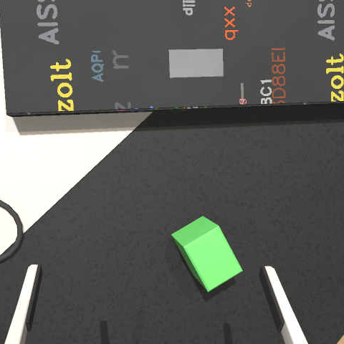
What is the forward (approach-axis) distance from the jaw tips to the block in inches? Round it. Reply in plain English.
The approach depth from the fingertips to the block is about 3 inches.
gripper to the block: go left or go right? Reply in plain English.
To center on the block, the arm must translate right.
